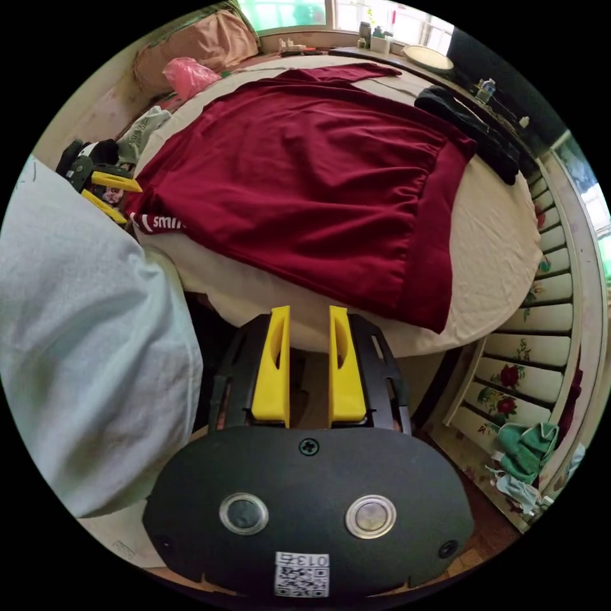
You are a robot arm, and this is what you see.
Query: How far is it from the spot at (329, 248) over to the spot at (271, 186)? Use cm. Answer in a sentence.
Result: Taking depth into account, the spot at (329, 248) and the spot at (271, 186) are 12.0 centimetres apart.
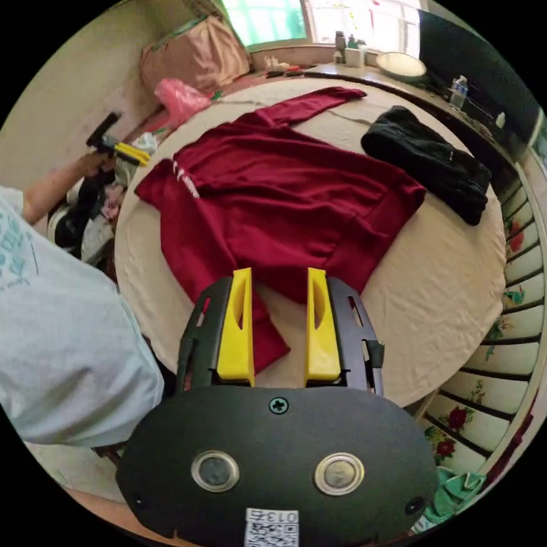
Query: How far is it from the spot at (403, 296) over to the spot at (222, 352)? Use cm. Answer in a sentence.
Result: Taking depth into account, the spot at (403, 296) and the spot at (222, 352) are 24.8 centimetres apart.
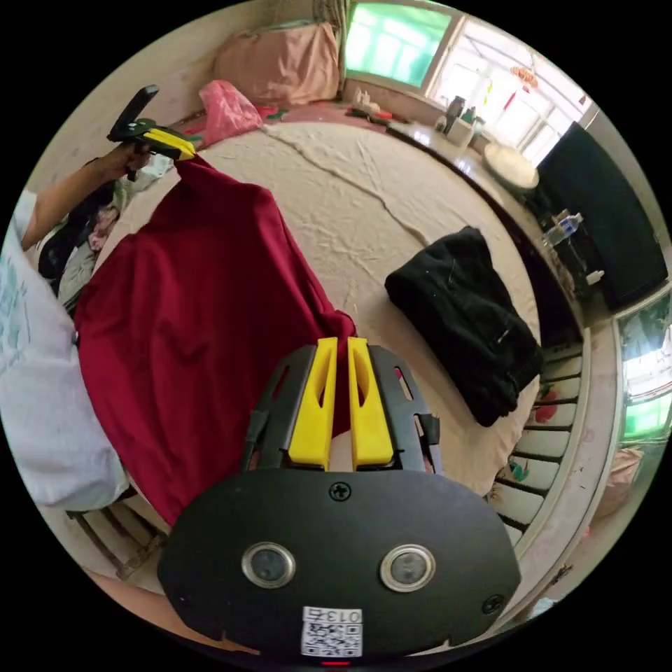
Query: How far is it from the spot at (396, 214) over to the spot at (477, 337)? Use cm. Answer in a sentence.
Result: Taking depth into account, the spot at (396, 214) and the spot at (477, 337) are 28.9 centimetres apart.
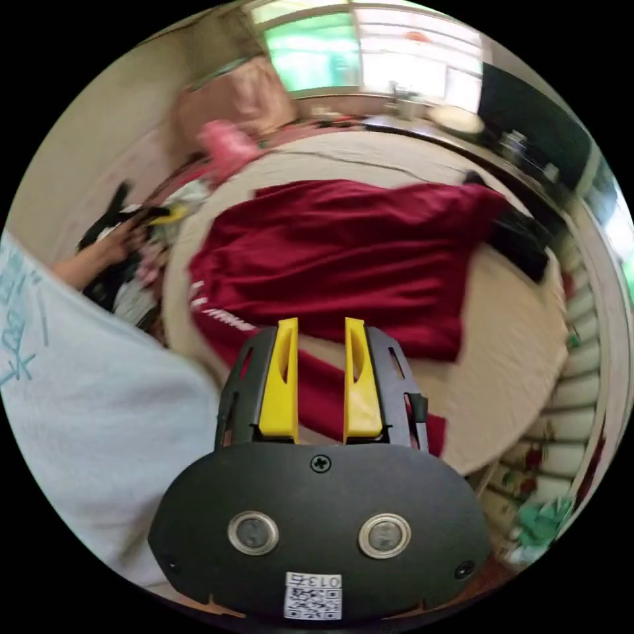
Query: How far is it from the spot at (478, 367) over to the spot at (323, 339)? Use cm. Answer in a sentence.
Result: Taking depth into account, the spot at (478, 367) and the spot at (323, 339) are 25.1 centimetres apart.
